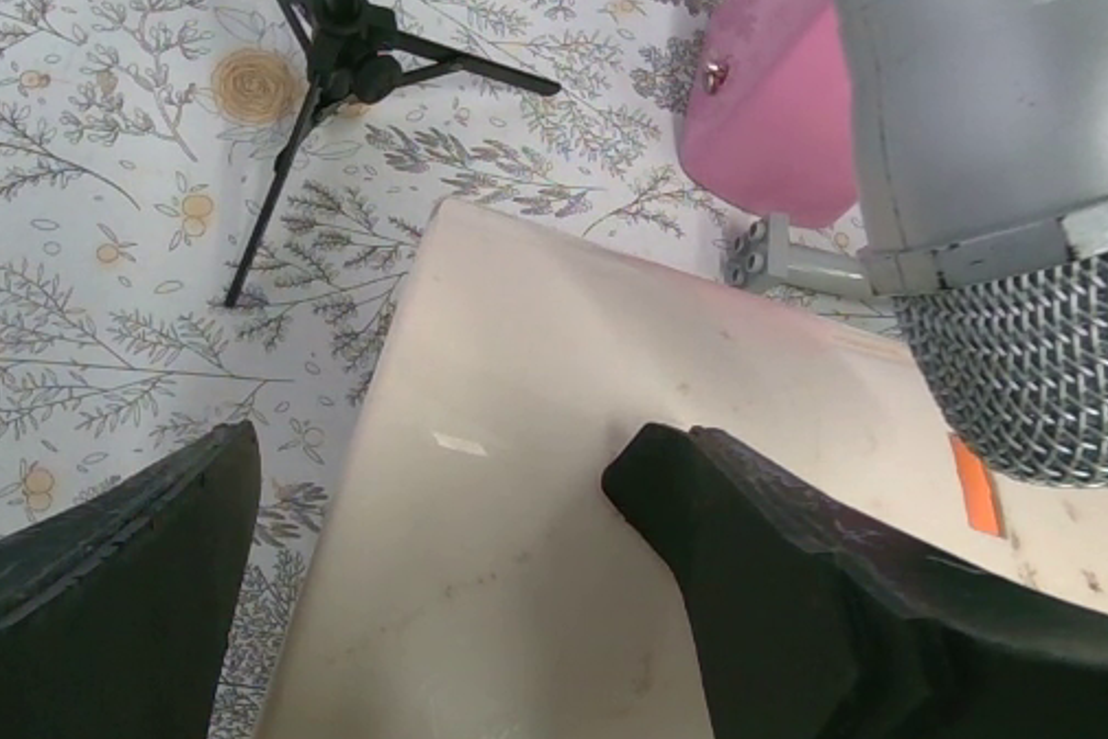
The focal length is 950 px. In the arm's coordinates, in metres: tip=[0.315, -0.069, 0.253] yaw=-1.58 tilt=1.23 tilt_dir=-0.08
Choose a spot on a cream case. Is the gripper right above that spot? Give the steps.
Cream case: at (589, 518)
Going straight down, the gripper lands at: (455, 448)
Offset right in the picture ≈ 0.021 m
Offset up in the picture ≈ -0.011 m
Picture right, in the arm's axes = (cos(yaw), sin(yaw)) = (cos(-1.58), sin(-1.58)) = (-0.009, -1.000)
Picture up, in the arm's axes = (-sin(yaw), cos(yaw)) = (1.000, -0.009)
Move = offset right · picture right + offset up · picture up = 0.021 · (-0.009, -1.000) + (-0.011) · (1.000, -0.009) = (-0.011, -0.021) m
Target = tip + move = (0.315, -0.069) + (-0.011, -0.021) = (0.304, -0.090) m
Length of the move = √((-0.011)² + (-0.021)²) = 0.024 m
Lined up (within 0.02 m)? 0.024 ≥ 0.02, so no
